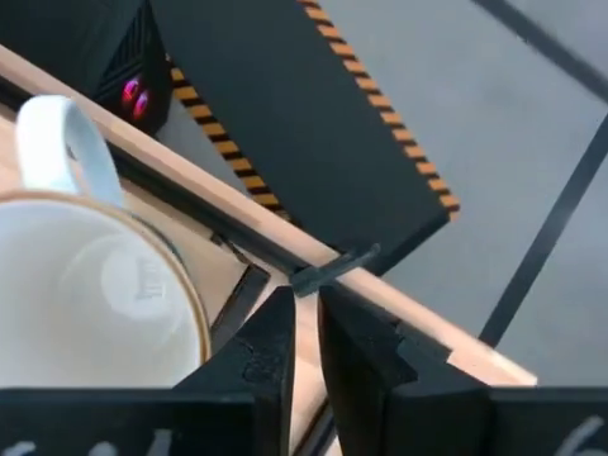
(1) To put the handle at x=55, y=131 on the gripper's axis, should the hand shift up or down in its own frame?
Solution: up
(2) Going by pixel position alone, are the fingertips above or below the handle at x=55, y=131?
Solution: below
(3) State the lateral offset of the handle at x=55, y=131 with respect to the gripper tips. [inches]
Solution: left by 3.1 inches
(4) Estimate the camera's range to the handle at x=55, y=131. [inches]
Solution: 5.1 inches
